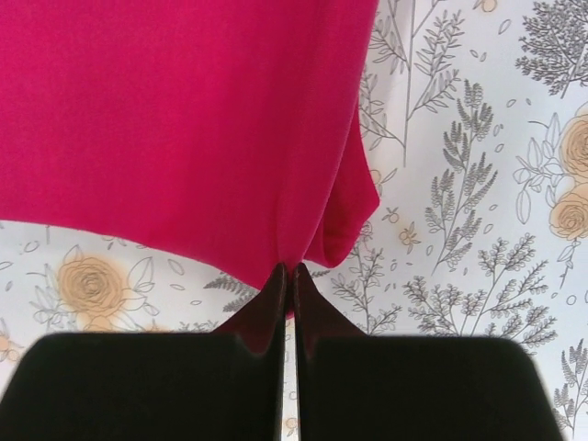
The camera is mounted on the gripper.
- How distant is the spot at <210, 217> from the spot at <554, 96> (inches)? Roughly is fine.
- 8 in
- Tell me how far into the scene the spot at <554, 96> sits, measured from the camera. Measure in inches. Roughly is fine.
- 8 in
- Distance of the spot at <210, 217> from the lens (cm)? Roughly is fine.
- 20 cm
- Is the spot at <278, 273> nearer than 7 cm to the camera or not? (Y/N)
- N
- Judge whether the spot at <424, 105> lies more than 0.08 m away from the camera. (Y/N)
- Y
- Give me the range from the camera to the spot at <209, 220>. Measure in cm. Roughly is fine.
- 20 cm
